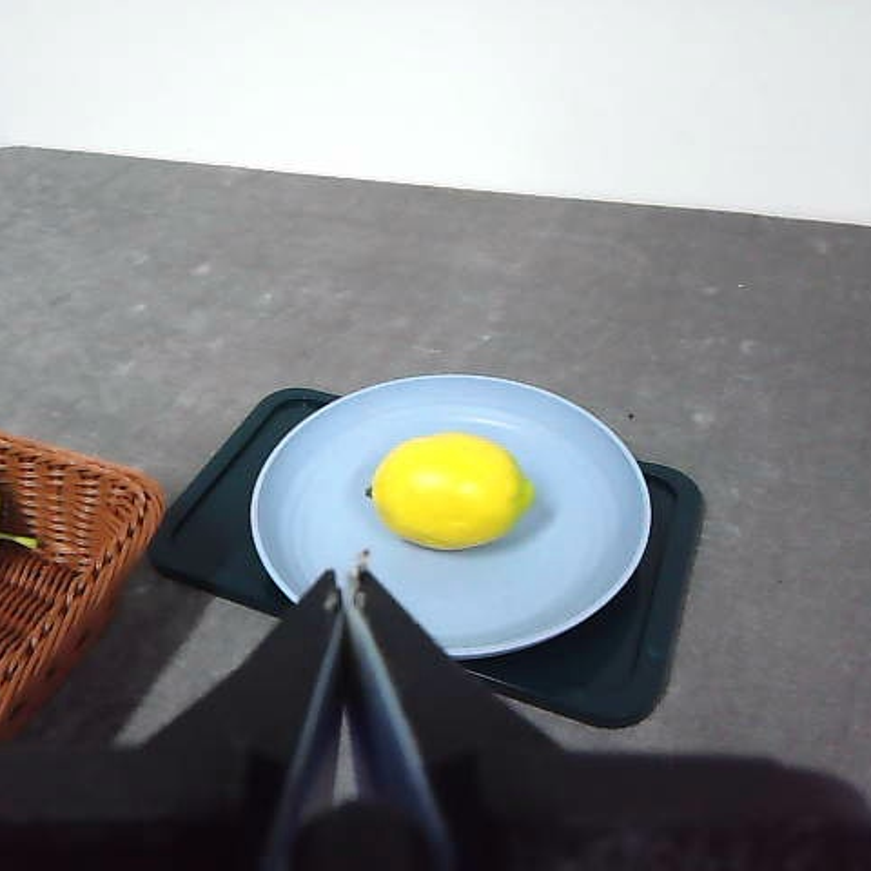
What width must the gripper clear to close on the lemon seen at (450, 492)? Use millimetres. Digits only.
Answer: 80
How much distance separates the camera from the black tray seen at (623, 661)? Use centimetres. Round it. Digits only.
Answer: 36
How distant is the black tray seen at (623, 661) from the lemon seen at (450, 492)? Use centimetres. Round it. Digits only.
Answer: 11
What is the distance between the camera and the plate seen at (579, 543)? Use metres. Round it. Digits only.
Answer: 0.41
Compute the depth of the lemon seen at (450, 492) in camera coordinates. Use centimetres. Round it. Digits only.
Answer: 39
